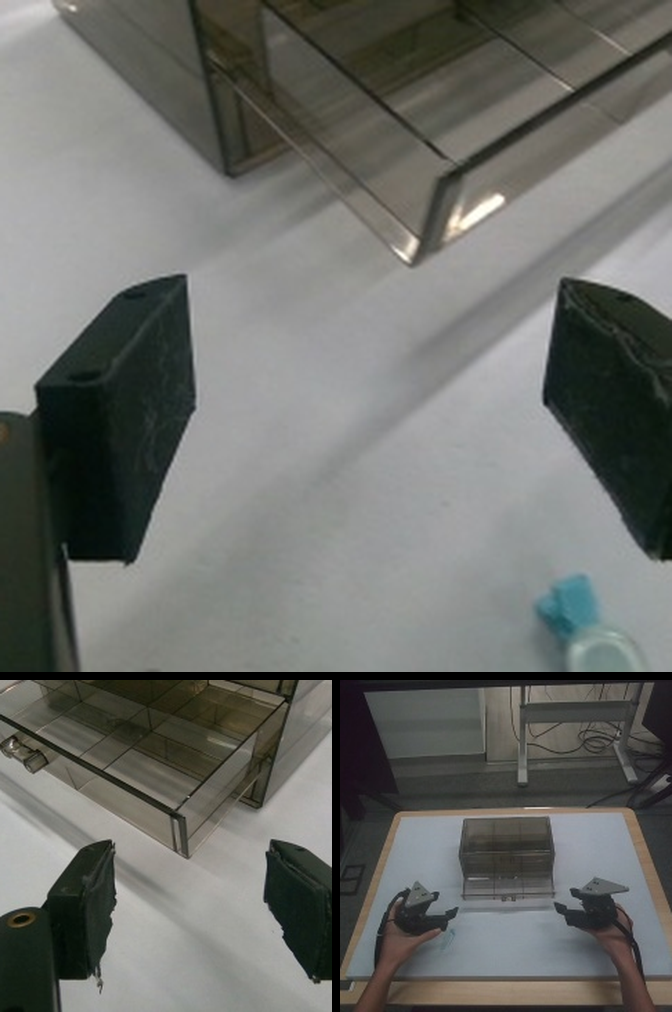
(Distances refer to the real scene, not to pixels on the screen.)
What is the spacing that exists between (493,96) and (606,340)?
16.1 cm

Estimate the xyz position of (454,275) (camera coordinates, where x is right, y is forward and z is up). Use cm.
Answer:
(3.5, 17.7, 1.8)

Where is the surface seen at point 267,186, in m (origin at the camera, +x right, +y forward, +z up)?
(-0.022, 0.198, 0.049)

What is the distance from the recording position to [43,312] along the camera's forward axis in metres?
0.171

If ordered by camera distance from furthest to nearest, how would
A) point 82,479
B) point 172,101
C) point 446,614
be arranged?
point 172,101 > point 446,614 > point 82,479

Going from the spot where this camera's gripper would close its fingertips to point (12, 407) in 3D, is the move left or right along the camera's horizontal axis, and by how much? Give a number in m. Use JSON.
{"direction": "left", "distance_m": 0.087}

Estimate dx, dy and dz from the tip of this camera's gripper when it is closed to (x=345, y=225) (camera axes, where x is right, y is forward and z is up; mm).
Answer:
(-1, 81, 30)

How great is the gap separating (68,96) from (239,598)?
7.49 inches

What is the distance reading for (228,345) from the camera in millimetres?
165

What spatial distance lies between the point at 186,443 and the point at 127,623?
4.1cm

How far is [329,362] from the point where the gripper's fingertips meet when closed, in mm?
55

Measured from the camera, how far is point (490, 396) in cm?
15.6

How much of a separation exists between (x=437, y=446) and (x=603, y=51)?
0.182 meters

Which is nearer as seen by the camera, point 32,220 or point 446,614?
point 446,614

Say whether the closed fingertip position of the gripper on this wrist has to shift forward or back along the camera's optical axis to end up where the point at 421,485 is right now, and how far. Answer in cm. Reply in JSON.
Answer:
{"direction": "forward", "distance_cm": 3.5}

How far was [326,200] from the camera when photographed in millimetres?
194

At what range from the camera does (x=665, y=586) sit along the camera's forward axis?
13.1 centimetres

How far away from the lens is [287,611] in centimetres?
12.8

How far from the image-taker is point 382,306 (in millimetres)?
172

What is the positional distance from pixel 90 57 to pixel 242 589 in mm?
210

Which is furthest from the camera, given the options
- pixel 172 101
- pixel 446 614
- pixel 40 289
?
pixel 172 101

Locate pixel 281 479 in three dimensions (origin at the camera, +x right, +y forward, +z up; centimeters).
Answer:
(-1.3, 14.4, -3.4)

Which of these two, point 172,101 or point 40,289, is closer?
point 40,289

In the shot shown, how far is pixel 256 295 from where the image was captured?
17.4 centimetres

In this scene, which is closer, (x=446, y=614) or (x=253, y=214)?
(x=446, y=614)

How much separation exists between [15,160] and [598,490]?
205 millimetres

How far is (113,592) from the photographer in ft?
0.427
